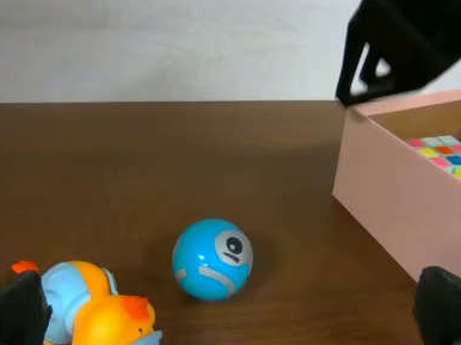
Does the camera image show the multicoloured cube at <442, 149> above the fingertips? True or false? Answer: true
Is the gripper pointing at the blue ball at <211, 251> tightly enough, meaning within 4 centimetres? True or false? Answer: false
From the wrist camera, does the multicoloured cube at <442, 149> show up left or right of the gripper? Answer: right
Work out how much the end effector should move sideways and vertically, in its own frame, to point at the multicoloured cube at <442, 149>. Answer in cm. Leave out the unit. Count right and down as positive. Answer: (20.3, 9.1)
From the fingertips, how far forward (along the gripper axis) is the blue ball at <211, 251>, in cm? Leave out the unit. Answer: 13.4
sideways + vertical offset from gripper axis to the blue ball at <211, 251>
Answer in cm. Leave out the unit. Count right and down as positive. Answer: (-1.5, 10.2)
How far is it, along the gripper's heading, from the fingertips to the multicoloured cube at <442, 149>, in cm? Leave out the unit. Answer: 26.9
